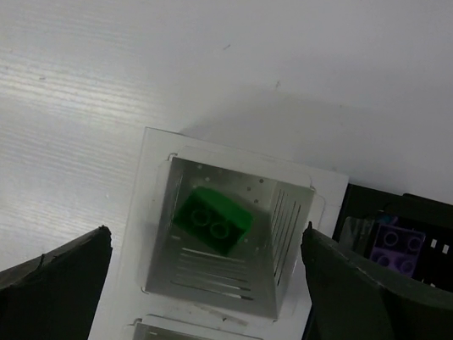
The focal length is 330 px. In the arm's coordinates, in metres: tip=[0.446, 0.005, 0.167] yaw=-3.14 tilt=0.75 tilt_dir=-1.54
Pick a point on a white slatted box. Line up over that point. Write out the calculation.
White slatted box: at (158, 203)
Spot straight below the gripper: (214, 200)
Error right in the picture ≈ -0.025 m
Error up in the picture ≈ 0.010 m
Picture right, in the arm's axes = (cos(yaw), sin(yaw)) = (cos(-3.14), sin(-3.14)) = (-1.000, -0.002)
Picture up, in the arm's axes = (-sin(yaw), cos(yaw)) = (0.002, -1.000)
Move = error right × picture right + error up × picture up = -0.025 × (-1.000, -0.002) + 0.010 × (0.002, -1.000) = (0.025, -0.010) m
Goal = tip + move = (0.446, 0.005) + (0.025, -0.010) = (0.471, -0.005) m
Distance to move = √(0.025² + (-0.010)²) = 0.027 m
Lined up to begin with (within 0.02 m)? 0.027 ≥ 0.02, so no
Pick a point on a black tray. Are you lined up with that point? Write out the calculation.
Black tray: at (413, 213)
Spot straight below the gripper: (214, 200)
Error right in the picture ≈ 0.106 m
Error up in the picture ≈ 0.006 m, after correcting for the viewing angle (in raw pixels, the point is below the landing spot)
Picture right, in the arm's axes = (cos(yaw), sin(yaw)) = (cos(-3.14), sin(-3.14)) = (-1.000, -0.002)
Picture up, in the arm's axes = (-sin(yaw), cos(yaw)) = (0.002, -1.000)
Move = error right × picture right + error up × picture up = 0.106 × (-1.000, -0.002) + 0.006 × (0.002, -1.000) = (-0.106, -0.006) m
Goal = tip + move = (0.446, 0.005) + (-0.106, -0.006) = (0.340, -0.001) m
Distance to move = √((-0.106)² + (-0.006)²) = 0.106 m
Lined up (within 0.02 m)? 0.106 ≥ 0.02, so no
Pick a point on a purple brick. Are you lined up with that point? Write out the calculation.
Purple brick: at (396, 248)
Spot straight below the gripper: (214, 200)
Error right in the picture ≈ 0.121 m
Error up in the picture ≈ -0.025 m
Picture right, in the arm's axes = (cos(yaw), sin(yaw)) = (cos(-3.14), sin(-3.14)) = (-1.000, -0.002)
Picture up, in the arm's axes = (-sin(yaw), cos(yaw)) = (0.002, -1.000)
Move = error right × picture right + error up × picture up = 0.121 × (-1.000, -0.002) + (-0.025) × (0.002, -1.000) = (-0.121, 0.025) m
Goal = tip + move = (0.446, 0.005) + (-0.121, 0.025) = (0.325, 0.030) m
Distance to move = √((-0.121)² + 0.025²) = 0.124 m
Lined up (within 0.02 m)? 0.124 ≥ 0.02, so no
